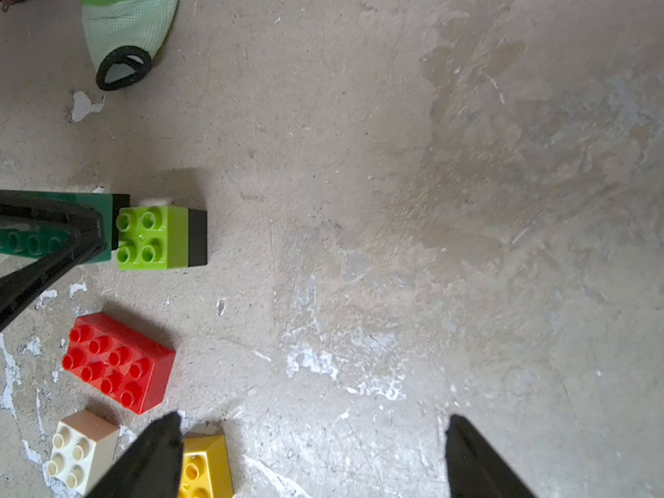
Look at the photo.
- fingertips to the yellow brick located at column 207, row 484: 15.5 cm
